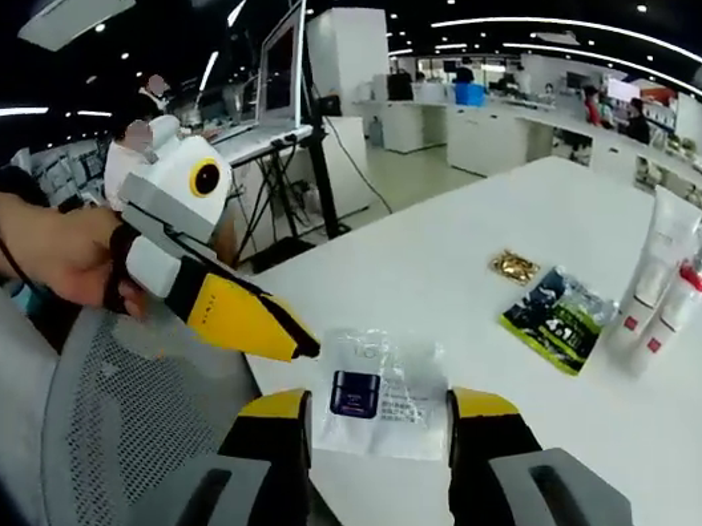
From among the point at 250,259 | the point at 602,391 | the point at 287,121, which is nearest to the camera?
the point at 602,391

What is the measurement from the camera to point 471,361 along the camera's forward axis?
25.5cm

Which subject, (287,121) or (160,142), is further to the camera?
(287,121)

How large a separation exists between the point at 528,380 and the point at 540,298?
0.409 ft

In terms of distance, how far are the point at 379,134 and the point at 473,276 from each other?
413.7 cm

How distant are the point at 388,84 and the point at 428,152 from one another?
3.651 feet

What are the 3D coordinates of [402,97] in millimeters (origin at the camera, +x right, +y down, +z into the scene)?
(633, -2224, 3258)

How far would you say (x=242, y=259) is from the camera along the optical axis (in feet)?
6.091

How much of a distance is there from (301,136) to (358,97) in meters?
4.410

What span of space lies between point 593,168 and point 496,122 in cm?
107.0

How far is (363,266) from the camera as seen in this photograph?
0.412 meters

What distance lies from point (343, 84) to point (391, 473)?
15.686 ft

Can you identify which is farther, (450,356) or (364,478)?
(450,356)

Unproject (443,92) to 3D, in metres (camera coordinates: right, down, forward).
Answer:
(1.065, -2.090, 2.827)

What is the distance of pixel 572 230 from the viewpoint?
41.2 centimetres

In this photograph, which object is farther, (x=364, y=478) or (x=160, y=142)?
(x=364, y=478)

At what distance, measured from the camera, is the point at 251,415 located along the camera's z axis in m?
0.083

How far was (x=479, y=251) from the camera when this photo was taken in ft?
1.316

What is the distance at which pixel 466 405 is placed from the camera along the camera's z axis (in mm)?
86

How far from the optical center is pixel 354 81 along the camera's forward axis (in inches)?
153.24

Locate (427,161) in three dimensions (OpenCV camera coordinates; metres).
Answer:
(0.926, -1.271, 3.242)

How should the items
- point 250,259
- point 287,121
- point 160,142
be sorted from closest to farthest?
point 160,142, point 287,121, point 250,259

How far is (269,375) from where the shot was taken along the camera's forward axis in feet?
0.918
